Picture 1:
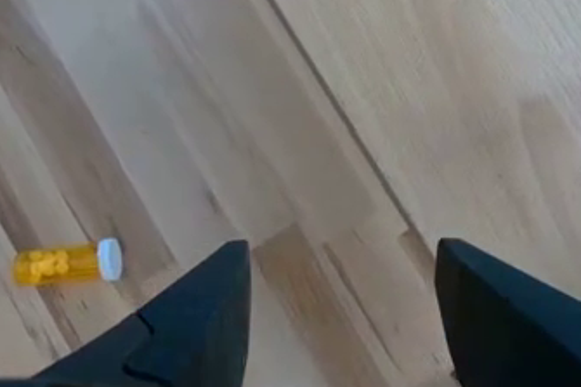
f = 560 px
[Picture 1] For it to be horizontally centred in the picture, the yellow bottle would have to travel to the right.
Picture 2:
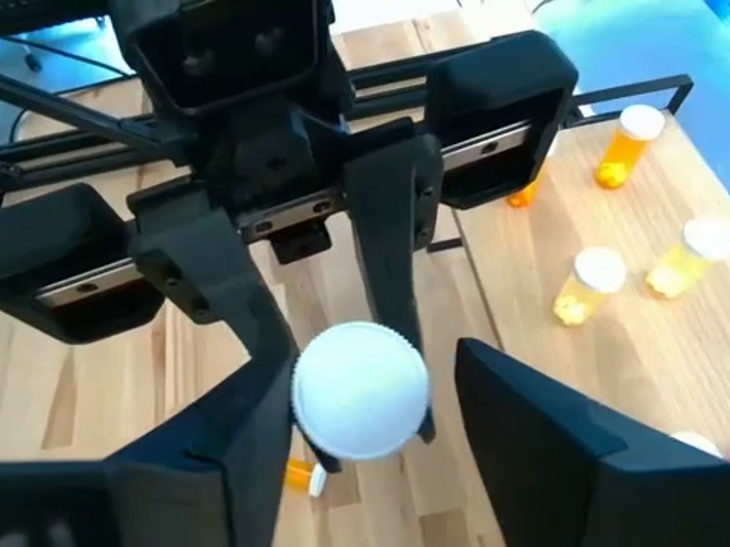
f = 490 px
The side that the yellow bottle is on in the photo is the right.
